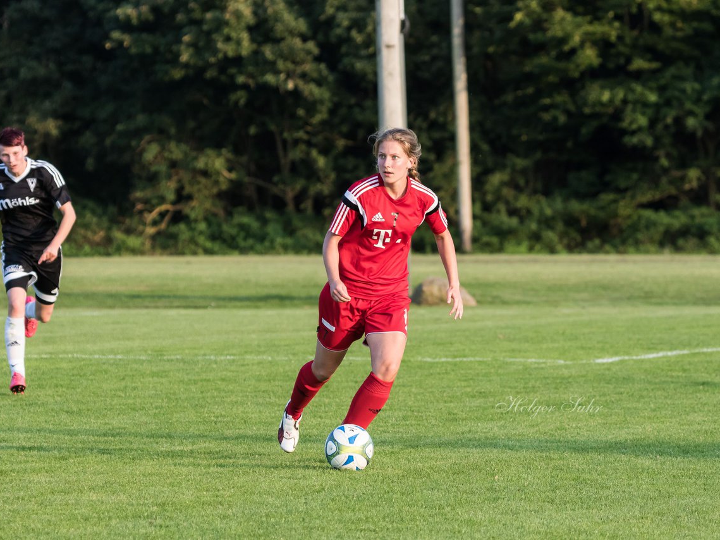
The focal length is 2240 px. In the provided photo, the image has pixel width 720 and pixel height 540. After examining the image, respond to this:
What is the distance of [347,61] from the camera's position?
3145 inches

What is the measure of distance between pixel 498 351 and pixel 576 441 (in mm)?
10402

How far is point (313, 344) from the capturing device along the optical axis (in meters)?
26.2

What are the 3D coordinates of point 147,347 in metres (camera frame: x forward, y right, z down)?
(25.34, -2.40, 0.88)

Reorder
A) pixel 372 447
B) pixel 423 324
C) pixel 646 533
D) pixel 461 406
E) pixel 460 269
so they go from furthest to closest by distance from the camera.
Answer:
1. pixel 460 269
2. pixel 423 324
3. pixel 461 406
4. pixel 372 447
5. pixel 646 533

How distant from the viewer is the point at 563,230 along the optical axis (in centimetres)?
7898

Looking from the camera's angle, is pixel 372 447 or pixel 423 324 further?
pixel 423 324

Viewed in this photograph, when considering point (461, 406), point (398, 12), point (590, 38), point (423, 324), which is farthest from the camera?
point (590, 38)

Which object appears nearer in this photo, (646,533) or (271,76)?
(646,533)

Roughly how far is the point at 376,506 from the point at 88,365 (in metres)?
11.7

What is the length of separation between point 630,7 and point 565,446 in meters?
62.8

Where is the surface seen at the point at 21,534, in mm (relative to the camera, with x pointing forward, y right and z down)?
(9436, -1425, 1115)

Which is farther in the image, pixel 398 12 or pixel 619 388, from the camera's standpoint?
pixel 398 12

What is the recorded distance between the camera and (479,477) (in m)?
11.8

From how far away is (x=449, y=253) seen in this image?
1350cm

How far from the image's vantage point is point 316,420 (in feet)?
51.9

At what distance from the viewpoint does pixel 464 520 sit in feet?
32.5

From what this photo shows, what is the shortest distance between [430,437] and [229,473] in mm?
2477

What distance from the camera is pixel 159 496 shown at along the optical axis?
35.6 feet

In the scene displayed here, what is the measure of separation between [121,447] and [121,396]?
439 centimetres

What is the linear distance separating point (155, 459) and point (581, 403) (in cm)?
528

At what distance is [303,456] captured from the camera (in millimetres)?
13108

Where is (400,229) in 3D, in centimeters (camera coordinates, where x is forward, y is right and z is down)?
(1284, 23, -23)
